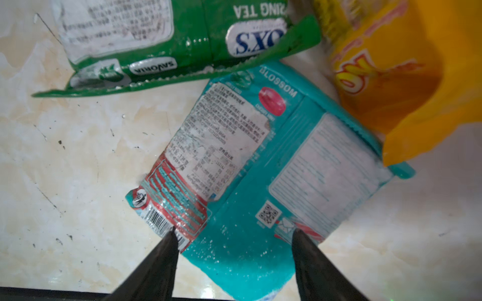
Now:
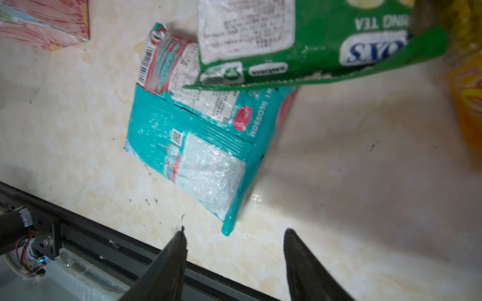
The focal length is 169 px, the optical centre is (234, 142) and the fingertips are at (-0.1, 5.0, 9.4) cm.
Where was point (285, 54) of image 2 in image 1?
[168, 47]
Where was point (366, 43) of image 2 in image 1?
[250, 32]
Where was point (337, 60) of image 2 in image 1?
[226, 51]
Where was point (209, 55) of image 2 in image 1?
[76, 52]
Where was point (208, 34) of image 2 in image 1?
[71, 25]
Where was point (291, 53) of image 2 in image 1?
[173, 45]
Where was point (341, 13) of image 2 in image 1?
[219, 0]
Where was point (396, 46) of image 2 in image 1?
[277, 35]
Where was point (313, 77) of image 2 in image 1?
[205, 71]
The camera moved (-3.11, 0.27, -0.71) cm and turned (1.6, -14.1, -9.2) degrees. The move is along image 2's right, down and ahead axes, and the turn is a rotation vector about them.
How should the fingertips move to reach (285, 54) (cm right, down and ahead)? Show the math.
In image 1: (168, 47)
Lens distortion: small
With the camera's turn undone = (168, 47) rotated by (-1.6, 14.1, 9.2) degrees = (227, 52)
Disparity in x = 227 - 285 = -58 px
Pixels from centre = 227 - 234 = -7 px
Depth = (focal length * move right - pixels from centre * move ahead) / disparity = (169 * (-3.11) - (-7) * (-0.71)) / (-58) = (-525.59 - 4.97) / (-58) = -530.56 / (-58) = 9.1 cm
Right of the camera: about 2.8 cm
Down from the camera: about -4.5 cm
From the fingertips = (right, down, depth) - fingertips = (2.8, -4.5, 9.1) - (-0.1, 5.0, 9.4) = (2.9, -9.5, -0.3) cm
Between the fingers? no
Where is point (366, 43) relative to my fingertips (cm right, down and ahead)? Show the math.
In image 1: (250, 32)
Lens distortion: small
With the camera's turn undone = (250, 32) rotated by (-1.6, 14.1, 9.2) degrees = (311, 39)
Disparity in x = 311 - 366 = -55 px
Pixels from centre = 311 - 234 = 77 px
Depth = (focal length * move right - pixels from centre * move ahead) / disparity = (169 * (-3.11) - 77 * (-0.71)) / (-55) = (-525.59 - (-54.67)) / (-55) = -470.92 / (-55) = 8.6 cm
Right of the camera: about 6.7 cm
Down from the camera: about -4.7 cm
From the fingertips = (right, down, depth) - fingertips = (6.7, -4.7, 8.6) - (-0.1, 5.0, 9.4) = (6.8, -9.7, -0.8) cm
Between the fingers? no
